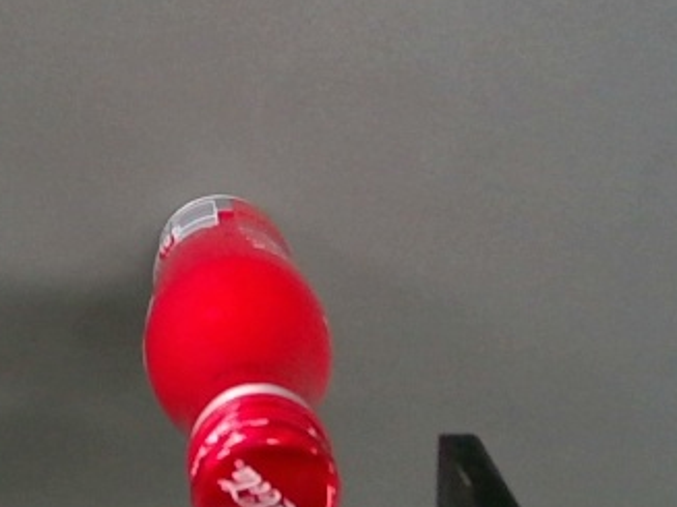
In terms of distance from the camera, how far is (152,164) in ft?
1.00

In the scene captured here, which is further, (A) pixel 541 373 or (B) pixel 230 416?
(A) pixel 541 373

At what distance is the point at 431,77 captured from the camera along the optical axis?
32.2cm

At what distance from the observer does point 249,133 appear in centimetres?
31.1

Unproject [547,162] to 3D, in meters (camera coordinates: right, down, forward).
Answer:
(0.086, -0.039, 0.342)

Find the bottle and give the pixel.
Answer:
[241, 373]

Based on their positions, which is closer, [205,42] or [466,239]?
[205,42]

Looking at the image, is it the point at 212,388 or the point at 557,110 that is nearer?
the point at 212,388

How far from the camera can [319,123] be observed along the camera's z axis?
0.32m

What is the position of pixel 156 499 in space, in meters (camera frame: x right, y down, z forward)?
(-0.077, 0.103, 0.339)

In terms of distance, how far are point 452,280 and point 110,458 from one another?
0.16m

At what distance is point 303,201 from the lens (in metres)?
0.32

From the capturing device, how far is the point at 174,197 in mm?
311

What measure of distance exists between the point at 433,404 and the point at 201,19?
0.621ft

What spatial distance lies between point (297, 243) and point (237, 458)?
19.6cm

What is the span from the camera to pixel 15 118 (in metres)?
0.29

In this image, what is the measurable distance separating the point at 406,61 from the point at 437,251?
3.15 inches

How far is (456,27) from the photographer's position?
0.32 m
